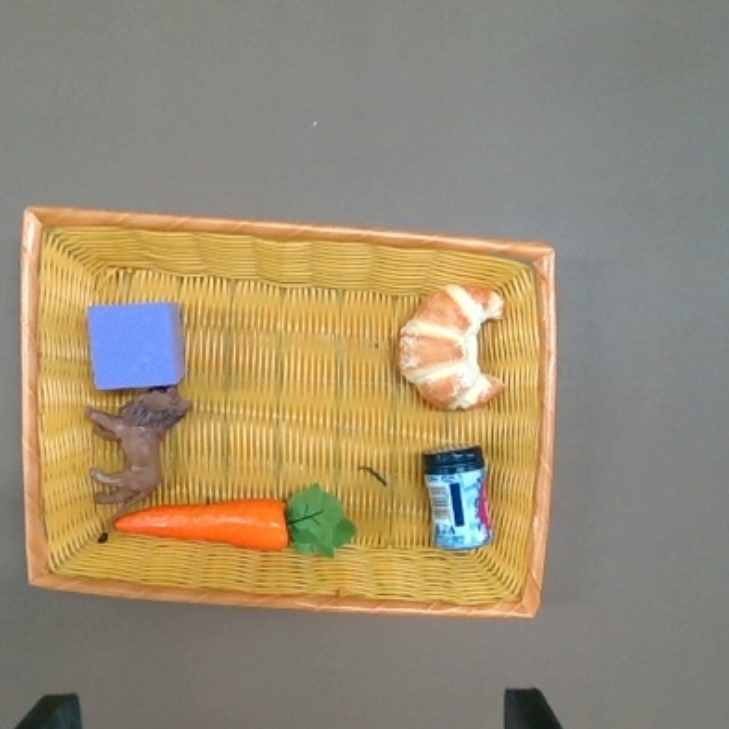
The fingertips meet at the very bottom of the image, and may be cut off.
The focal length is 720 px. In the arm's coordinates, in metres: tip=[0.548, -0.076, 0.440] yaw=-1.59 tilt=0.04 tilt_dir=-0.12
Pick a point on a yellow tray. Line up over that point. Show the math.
Yellow tray: pixel (288, 253)
Going straight down, the gripper lands at: (323, 475)
Offset right in the picture ~ -0.022 m
Offset up in the picture ~ 0.172 m
Picture right, in the arm's axes = (cos(yaw), sin(yaw)) = (cos(-1.59), sin(-1.59)) = (-0.019, -1.000)
Picture up, in the arm's axes = (-sin(yaw), cos(yaw)) = (1.000, -0.019)
Move = offset right * picture right + offset up * picture up = -0.022 * (-0.019, -1.000) + 0.172 * (1.000, -0.019) = (0.172, 0.019) m
Target = tip + move = (0.548, -0.076) + (0.172, 0.019) = (0.720, -0.057) m
Distance to move = sqrt(0.172**2 + 0.019**2) = 0.173 m
Lined up before moving (within 0.02 m)? 0.173 >= 0.02, so no
